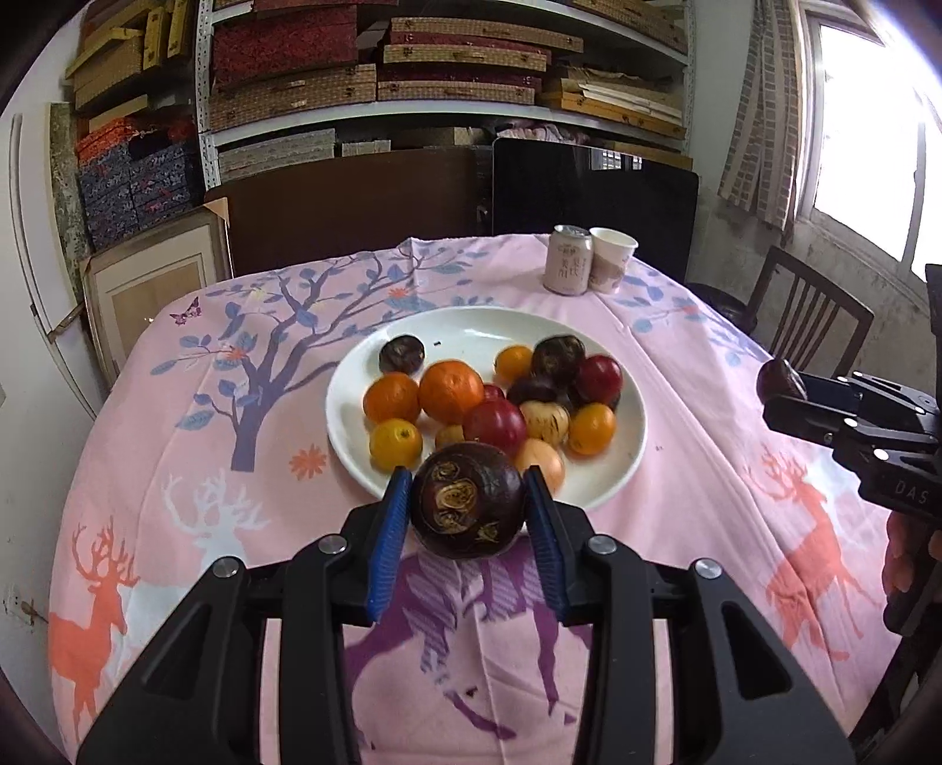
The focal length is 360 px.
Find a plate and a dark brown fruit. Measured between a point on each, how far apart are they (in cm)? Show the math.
Plate: pixel (469, 333), depth ≈ 37.6 cm
Dark brown fruit: pixel (404, 354), depth ≈ 32.0 cm
Gap in the image plane ≈ 6.5 cm
Depth gap = 37.6 − 32.0 = 5.6 cm
Straight-line distance = √(gap in the image plane² + depth gap²) = √(6.5² + 5.6²) = 8.6 cm
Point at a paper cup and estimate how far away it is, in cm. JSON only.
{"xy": [613, 248], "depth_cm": 44.4}
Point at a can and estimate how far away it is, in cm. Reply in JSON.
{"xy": [567, 272], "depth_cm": 46.3}
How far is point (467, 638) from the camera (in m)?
0.169
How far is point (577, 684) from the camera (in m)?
0.145
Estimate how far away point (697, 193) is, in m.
1.173
